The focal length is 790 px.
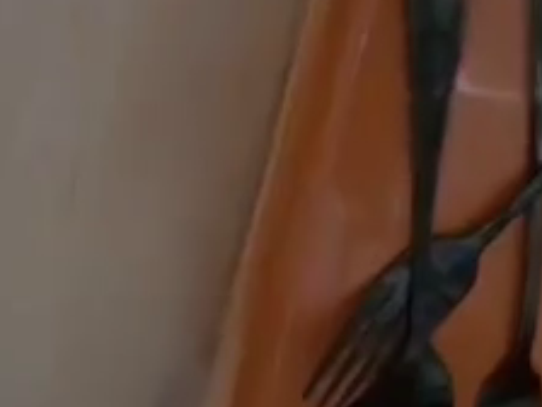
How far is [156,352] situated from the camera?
25.3 centimetres

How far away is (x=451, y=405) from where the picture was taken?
10.28 inches

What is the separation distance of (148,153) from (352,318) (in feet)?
0.26

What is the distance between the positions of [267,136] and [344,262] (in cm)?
4.5

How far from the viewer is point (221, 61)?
235 millimetres

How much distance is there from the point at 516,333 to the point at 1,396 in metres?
0.17

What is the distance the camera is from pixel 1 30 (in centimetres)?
23.0

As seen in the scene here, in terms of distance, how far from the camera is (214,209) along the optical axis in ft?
0.80

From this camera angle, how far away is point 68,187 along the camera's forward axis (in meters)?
0.24

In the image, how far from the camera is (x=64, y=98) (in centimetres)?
23.5

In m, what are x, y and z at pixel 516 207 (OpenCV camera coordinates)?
(0.079, 0.001, 0.246)

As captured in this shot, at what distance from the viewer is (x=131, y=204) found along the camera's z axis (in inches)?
9.55

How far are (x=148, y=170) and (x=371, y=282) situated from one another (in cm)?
7.5

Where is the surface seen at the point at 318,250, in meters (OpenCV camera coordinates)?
(0.015, 0.015, 0.246)
